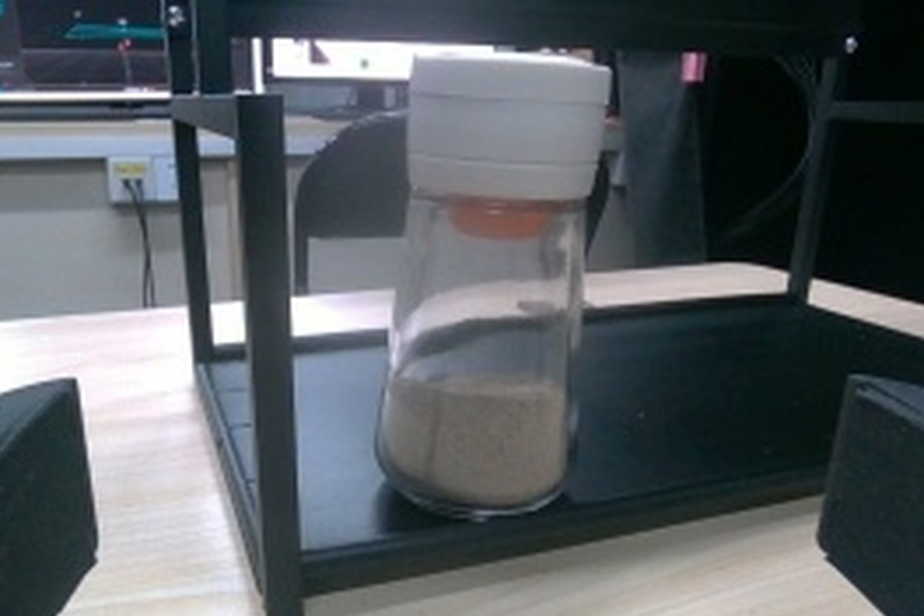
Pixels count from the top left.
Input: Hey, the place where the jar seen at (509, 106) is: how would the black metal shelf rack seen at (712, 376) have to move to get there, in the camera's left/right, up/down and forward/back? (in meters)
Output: left by 0.153 meters, up by 0.091 meters, back by 0.201 meters
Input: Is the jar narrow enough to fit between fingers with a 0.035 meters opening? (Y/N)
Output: N
